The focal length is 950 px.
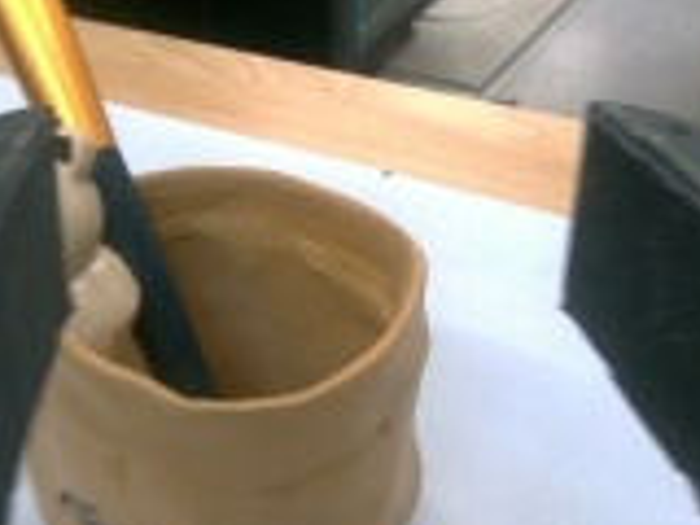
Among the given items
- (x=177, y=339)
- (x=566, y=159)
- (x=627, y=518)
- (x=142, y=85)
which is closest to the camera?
(x=177, y=339)

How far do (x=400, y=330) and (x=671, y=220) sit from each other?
78 mm

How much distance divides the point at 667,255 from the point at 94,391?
103 mm

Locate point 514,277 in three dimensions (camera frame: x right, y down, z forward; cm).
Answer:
(4.9, 0.4, 29.8)

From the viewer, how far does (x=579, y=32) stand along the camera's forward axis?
7.030 ft

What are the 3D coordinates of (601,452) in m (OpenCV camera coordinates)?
(0.061, 0.046, 0.243)

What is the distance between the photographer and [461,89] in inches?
76.63

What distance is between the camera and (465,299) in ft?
0.95

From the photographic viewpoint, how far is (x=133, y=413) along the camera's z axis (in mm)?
157

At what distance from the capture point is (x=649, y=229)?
0.09 meters

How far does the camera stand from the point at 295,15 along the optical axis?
1.51 meters

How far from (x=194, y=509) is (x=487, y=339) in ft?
0.42

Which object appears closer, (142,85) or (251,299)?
(251,299)

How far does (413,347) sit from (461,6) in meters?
2.23

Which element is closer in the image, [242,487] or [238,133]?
[242,487]

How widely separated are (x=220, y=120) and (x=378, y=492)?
0.870ft

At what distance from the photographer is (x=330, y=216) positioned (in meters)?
0.20

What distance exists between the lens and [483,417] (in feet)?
0.83

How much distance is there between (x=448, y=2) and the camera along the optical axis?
2.31 meters

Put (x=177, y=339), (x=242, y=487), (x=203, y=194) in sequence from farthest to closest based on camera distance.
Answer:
(x=203, y=194)
(x=177, y=339)
(x=242, y=487)

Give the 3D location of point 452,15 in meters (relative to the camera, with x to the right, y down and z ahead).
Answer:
(0.238, -0.584, 2.245)

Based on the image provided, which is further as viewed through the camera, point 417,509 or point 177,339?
point 417,509
